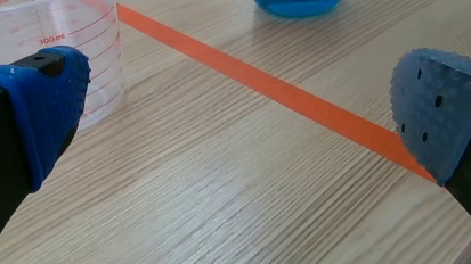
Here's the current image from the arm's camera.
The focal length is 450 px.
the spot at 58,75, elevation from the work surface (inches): 4.0
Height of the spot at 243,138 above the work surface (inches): 0.0
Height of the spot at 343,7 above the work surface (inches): 0.0
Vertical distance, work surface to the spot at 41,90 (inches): 4.0
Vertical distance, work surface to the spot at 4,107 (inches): 4.1
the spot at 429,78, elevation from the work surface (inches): 3.8
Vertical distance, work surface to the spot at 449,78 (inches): 4.0
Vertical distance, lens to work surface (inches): 6.0
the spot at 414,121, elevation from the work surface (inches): 3.3
